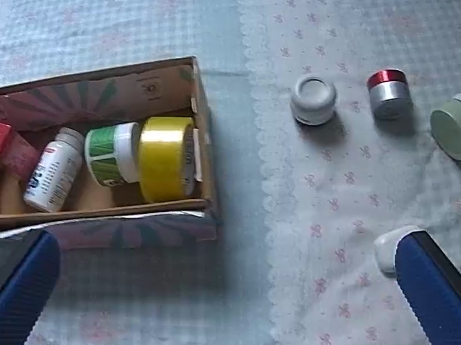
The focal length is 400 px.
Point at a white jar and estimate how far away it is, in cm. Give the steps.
Position in the image: (313, 101)
Opposite edges: (313, 76), (313, 127)
Apparent size = 127 − 76 = 51 px
Physical size ≈ 5.9 cm
Distance from the camera = focal length × physical size ÷ apparent size = 400 × 5.9 ÷ 51 = 46.3 cm
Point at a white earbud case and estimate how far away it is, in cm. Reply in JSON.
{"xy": [387, 250], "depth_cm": 38.7}
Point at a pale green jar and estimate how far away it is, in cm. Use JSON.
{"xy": [458, 127], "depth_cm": 39.1}
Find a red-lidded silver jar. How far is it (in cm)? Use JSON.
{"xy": [388, 94], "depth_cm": 43.5}
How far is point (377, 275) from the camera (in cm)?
38.3
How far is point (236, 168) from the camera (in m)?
0.471
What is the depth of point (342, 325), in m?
0.360
